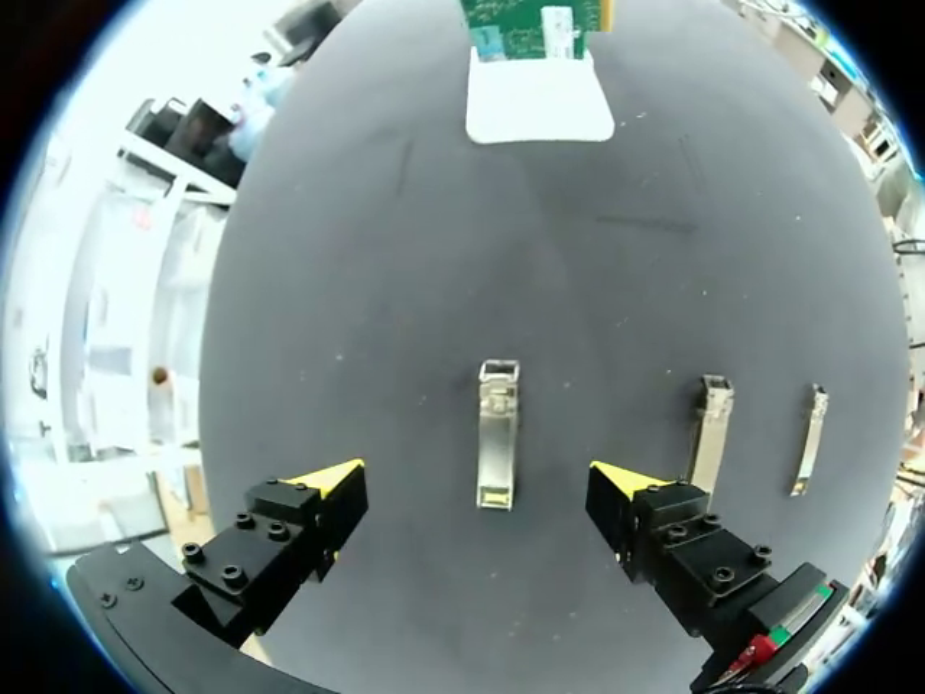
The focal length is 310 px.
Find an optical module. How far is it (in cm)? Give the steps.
Position in the image: (496, 433)
Edge pixels: (478, 433), (516, 434)
Apparent span = sqrt((516 - 478)^2 + (434 - 433)^2) = 38 px
True span: about 1.5 cm
Depth = focal length * true span / apparent span = 310 * 1.5 / 38 = 12.2 cm
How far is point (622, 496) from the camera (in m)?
0.07
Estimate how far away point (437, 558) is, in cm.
12.3
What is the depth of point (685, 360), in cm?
11.0
